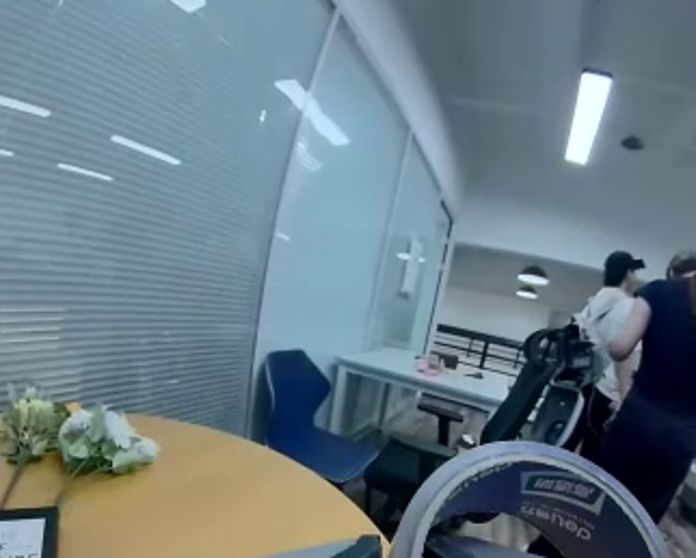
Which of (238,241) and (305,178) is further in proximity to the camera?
(305,178)

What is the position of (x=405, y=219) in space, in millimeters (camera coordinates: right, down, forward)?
(440, -475, 2611)

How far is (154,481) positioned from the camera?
43.7 centimetres

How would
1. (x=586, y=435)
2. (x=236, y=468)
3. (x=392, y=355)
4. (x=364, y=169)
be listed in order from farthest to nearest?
1. (x=392, y=355)
2. (x=364, y=169)
3. (x=586, y=435)
4. (x=236, y=468)

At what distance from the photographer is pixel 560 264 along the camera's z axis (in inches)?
143.45

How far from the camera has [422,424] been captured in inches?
111.90

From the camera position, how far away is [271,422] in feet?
4.040

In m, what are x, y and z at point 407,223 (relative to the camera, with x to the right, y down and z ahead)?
(0.469, -0.453, 2.673)

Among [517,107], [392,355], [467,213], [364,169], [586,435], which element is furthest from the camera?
[467,213]

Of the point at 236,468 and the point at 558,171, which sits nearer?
the point at 236,468

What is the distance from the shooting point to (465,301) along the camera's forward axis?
4.699m

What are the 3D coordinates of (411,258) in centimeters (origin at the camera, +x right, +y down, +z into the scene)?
(55.3, -19.0, 289.1)

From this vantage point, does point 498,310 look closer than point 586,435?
No

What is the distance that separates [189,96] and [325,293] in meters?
1.081

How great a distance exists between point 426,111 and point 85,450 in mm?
2896

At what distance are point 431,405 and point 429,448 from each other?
0.543 m

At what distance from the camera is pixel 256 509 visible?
1.359ft

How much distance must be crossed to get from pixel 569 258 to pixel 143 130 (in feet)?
13.526

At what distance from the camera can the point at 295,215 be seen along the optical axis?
1461 mm

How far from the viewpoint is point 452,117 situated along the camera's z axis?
3.232 meters

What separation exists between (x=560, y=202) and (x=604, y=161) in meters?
0.712

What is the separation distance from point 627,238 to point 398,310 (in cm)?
296.7

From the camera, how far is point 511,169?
3.838 m
